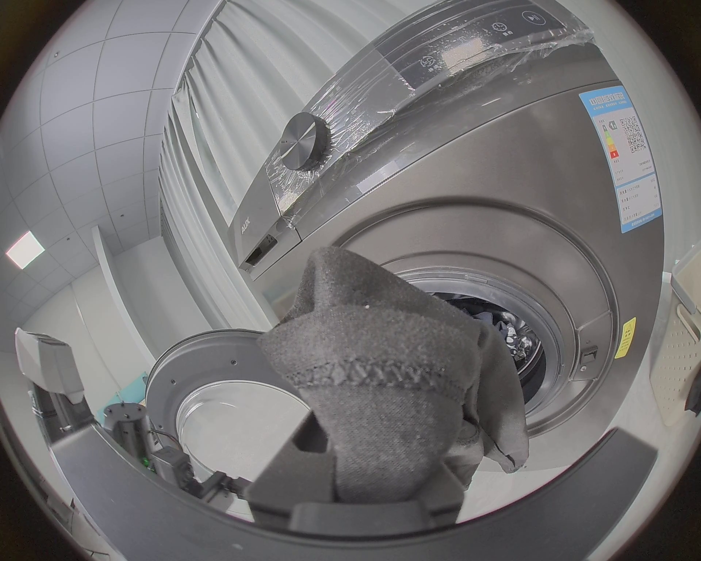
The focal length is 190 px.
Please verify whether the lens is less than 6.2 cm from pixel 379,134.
No.
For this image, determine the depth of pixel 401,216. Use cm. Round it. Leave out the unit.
17
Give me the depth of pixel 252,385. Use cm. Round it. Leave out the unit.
28
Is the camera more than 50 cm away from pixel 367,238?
No.
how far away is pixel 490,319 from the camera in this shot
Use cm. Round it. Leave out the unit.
41
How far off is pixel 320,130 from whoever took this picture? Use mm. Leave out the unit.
145
